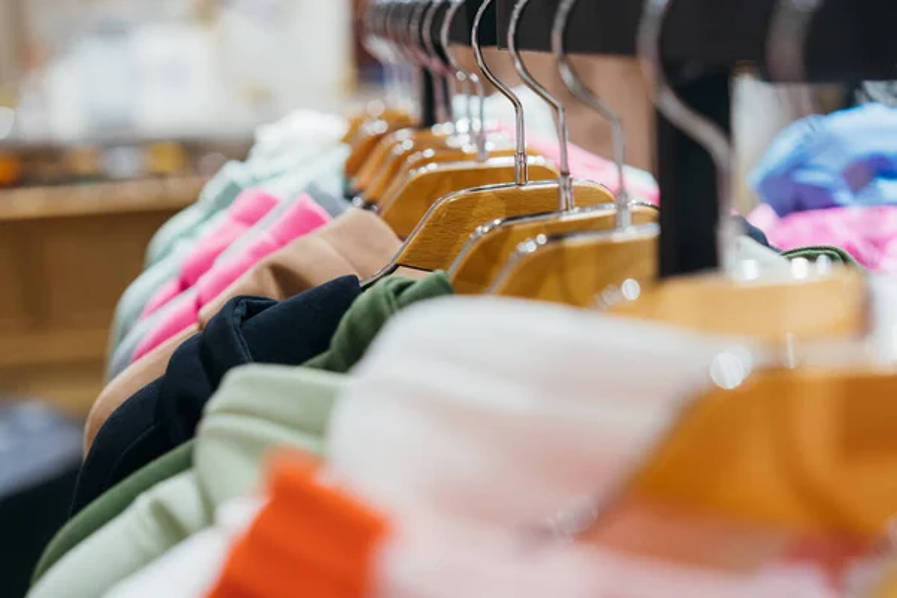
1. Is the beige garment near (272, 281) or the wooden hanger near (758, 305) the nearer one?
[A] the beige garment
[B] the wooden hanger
[B] the wooden hanger
